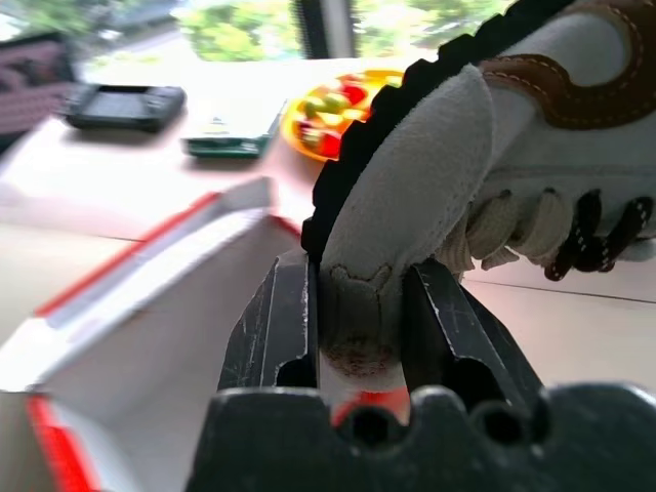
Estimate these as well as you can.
How far is the spot at x=157, y=250 from where the picture was taken? Measure in centimeters. Just the number.
=> 31.8
I want to know how far the spot at x=649, y=341 is from the camera. Measure in centimeters. Just the number.
=> 27.1
Work out how far the white sneaker at x=482, y=153 is from the camera's viewpoint. Measure in centimeters. Just the number.
=> 8.0
Checking: how far is the spot at x=453, y=82 from my camera right now? Measure in centimeters. Just the number.
=> 8.0
Give an estimate of the distance between the spot at x=552, y=124 and the spot at x=157, y=250. Measure in centimeters. Just the number.
=> 29.4
Could you work out the distance between the spot at x=453, y=82 and the white sneaker at x=482, y=153? Measure in centimeters. Just the number.
=> 1.5
What is the distance between the camera and the spot at x=434, y=309? Measure in centimeters. Just the number.
=> 7.1
Could you estimate how far the spot at x=476, y=134 is from the camera? Measure in centimeters. Just the number.
=> 8.0
